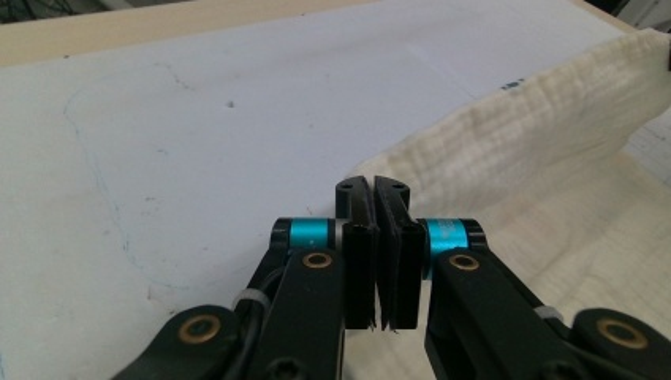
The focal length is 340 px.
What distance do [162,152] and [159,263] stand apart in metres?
0.07

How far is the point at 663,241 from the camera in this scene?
0.23 metres

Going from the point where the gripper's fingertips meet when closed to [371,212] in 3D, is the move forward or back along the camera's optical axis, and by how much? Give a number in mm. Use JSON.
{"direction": "back", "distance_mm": 22}

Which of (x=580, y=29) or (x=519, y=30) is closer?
(x=519, y=30)

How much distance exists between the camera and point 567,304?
189 mm

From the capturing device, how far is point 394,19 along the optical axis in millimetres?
376

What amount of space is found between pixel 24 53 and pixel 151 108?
106 millimetres

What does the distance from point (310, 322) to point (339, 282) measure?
11 mm

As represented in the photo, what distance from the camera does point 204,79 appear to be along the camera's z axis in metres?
0.25

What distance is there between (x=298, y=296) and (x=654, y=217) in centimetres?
30.4

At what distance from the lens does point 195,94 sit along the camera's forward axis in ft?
0.79

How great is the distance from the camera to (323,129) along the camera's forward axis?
24.2cm

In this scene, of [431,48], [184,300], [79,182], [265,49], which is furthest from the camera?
[431,48]

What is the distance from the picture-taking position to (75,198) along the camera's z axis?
177mm

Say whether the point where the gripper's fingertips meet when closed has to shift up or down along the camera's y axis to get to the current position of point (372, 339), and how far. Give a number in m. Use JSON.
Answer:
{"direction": "down", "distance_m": 0.064}

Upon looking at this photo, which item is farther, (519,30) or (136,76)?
(519,30)

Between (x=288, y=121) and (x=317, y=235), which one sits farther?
(x=288, y=121)

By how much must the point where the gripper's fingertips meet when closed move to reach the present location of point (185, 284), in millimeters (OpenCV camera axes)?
(-80, 38, 48)

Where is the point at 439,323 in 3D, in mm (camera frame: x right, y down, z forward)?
(23, 29, 74)

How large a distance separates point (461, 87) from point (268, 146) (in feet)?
0.62

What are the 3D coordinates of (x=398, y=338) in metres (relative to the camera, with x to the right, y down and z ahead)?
(0.030, 0.071, 0.162)

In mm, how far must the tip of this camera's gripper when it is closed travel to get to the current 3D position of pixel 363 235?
32

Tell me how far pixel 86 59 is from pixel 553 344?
1.016 ft

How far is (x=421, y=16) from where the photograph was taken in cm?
38.9

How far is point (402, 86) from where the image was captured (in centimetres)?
29.3

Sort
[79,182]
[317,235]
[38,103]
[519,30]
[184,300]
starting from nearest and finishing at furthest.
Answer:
[317,235]
[184,300]
[79,182]
[38,103]
[519,30]

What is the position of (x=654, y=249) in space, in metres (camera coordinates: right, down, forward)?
(0.213, 0.040, 0.227)
